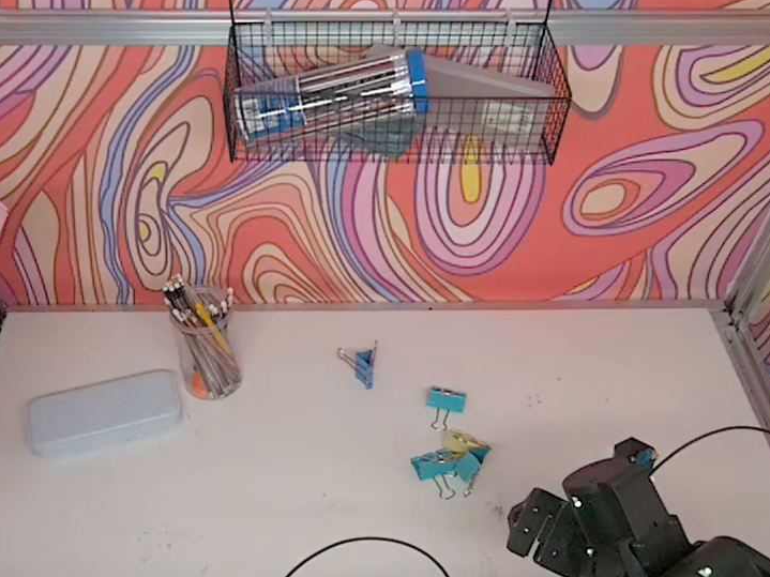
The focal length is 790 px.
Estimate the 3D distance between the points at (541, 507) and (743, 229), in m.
0.68
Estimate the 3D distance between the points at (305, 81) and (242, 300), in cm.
48.3
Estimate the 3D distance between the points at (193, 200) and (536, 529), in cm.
66.9
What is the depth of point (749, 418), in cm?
110.2
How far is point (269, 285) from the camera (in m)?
1.23
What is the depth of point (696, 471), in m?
0.73
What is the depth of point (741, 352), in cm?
121.3
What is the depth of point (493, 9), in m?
0.92
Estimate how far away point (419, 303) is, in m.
1.26
